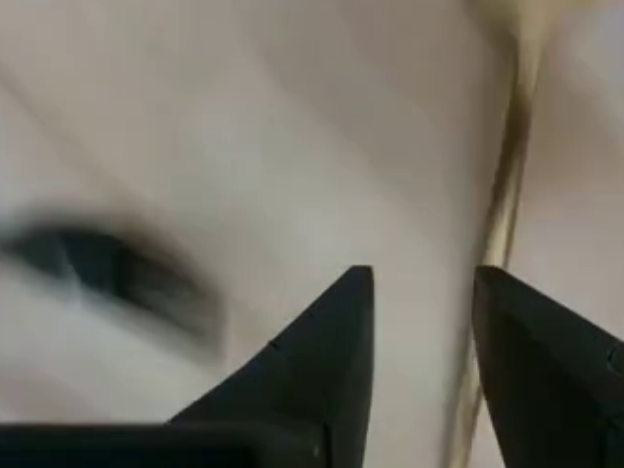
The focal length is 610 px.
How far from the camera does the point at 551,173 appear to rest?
117 mm

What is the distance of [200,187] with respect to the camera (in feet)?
0.451

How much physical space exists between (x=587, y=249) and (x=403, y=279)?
0.040 metres

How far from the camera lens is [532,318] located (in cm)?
8.1

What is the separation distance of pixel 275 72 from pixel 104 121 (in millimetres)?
41

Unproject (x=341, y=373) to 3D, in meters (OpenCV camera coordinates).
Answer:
(0.003, 0.015, 0.069)

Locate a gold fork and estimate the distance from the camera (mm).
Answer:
(521, 47), 106 mm

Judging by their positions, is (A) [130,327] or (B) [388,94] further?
(A) [130,327]

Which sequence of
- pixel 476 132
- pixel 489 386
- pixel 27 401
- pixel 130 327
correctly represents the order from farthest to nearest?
pixel 27 401, pixel 130 327, pixel 476 132, pixel 489 386

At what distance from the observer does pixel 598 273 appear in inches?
4.88

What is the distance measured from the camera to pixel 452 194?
0.124 m

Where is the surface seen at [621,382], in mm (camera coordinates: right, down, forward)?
(34, 16, 64)

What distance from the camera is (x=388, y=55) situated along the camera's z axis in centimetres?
11.4

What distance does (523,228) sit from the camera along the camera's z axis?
123mm

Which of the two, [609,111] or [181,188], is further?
[181,188]

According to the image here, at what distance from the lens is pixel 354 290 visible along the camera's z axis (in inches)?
3.70

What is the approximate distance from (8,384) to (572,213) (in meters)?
0.156

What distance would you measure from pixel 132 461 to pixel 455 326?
0.111 meters
